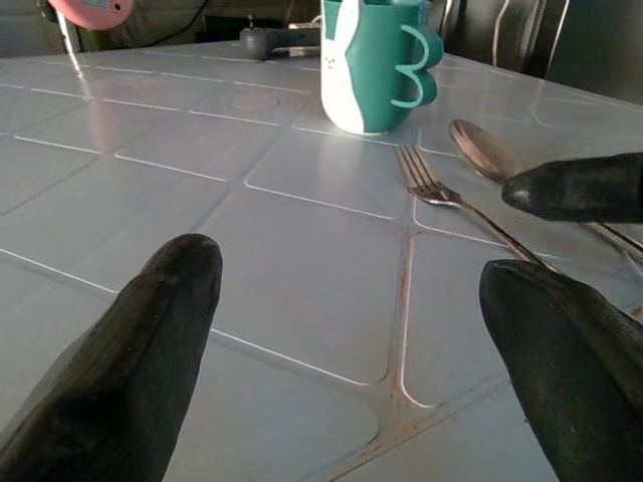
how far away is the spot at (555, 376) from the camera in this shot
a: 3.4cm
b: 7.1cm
b
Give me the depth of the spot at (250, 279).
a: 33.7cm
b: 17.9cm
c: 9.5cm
b
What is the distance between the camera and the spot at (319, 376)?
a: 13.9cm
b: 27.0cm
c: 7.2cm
a
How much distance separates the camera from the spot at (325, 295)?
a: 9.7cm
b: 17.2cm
b
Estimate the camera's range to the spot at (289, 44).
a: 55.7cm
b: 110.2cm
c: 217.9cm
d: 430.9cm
a
